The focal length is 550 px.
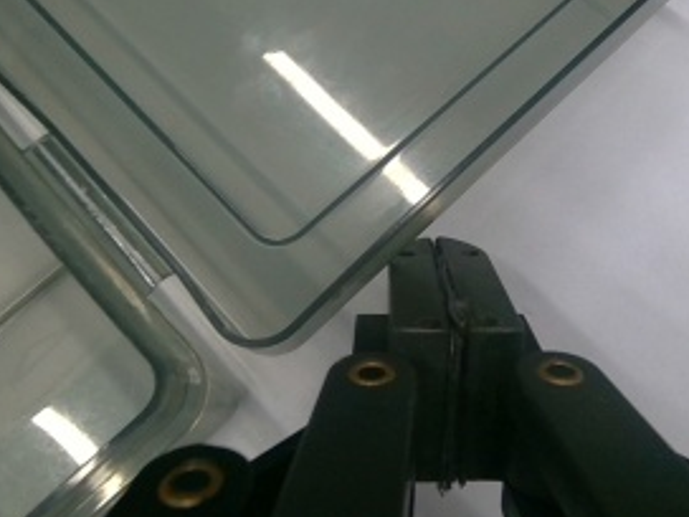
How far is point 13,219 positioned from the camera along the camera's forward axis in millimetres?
123

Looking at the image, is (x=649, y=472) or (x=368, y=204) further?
(x=368, y=204)

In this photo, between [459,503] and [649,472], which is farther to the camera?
[459,503]

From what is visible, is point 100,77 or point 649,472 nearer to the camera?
point 649,472

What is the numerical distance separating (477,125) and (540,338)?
1.93 inches

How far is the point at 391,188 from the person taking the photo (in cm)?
10.6

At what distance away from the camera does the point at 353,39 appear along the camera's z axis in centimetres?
13.1

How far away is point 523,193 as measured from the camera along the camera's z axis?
11.8 centimetres

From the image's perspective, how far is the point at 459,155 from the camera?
0.12 m

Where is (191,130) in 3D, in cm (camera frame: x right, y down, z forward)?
(-3.4, -2.9, 12.5)

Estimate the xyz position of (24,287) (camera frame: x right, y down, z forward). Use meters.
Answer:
(-0.065, 0.006, 0.118)

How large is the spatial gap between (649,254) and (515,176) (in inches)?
1.29

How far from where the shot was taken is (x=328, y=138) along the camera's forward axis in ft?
0.40

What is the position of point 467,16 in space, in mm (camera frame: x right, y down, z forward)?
(30, -59, 131)

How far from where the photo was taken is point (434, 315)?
0.261 feet

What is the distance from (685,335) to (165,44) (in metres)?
0.13

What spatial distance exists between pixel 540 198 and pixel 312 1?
7.3 cm

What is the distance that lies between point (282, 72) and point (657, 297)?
0.10m

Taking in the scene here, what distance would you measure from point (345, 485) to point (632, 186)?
9.6cm

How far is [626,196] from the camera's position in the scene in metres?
0.12

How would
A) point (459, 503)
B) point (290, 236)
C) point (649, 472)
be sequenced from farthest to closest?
1. point (290, 236)
2. point (459, 503)
3. point (649, 472)

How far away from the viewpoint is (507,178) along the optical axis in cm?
11.9

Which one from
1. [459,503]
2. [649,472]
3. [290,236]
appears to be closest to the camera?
[649,472]
